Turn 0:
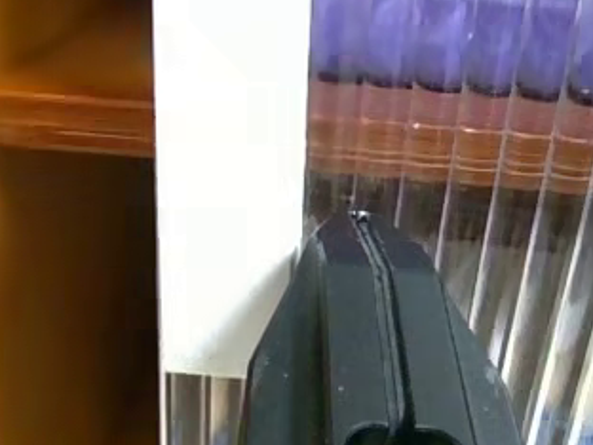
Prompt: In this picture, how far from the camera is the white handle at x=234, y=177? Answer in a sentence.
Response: It's roughly 9.5 cm from the lens.

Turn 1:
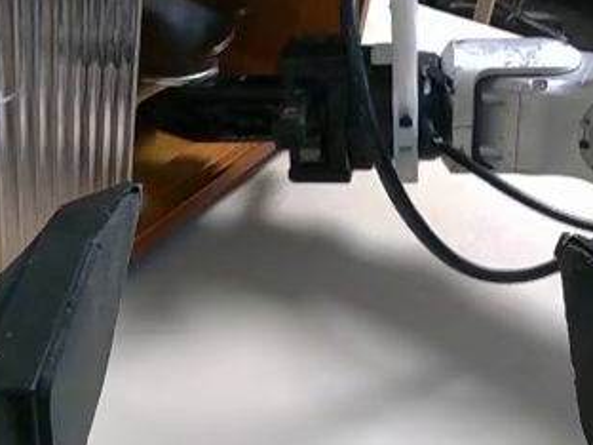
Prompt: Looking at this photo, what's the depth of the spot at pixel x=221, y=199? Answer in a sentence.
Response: I'd say 37.7 cm.

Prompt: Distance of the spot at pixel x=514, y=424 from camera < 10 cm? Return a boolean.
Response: False

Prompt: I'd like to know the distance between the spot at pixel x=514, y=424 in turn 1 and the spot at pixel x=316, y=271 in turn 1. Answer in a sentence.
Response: That's roughly 10.7 cm.

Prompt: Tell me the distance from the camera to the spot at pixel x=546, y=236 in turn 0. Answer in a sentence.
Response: That's 12.2 cm.

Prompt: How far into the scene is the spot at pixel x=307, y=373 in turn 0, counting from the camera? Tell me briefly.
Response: Roughly 7.4 cm.

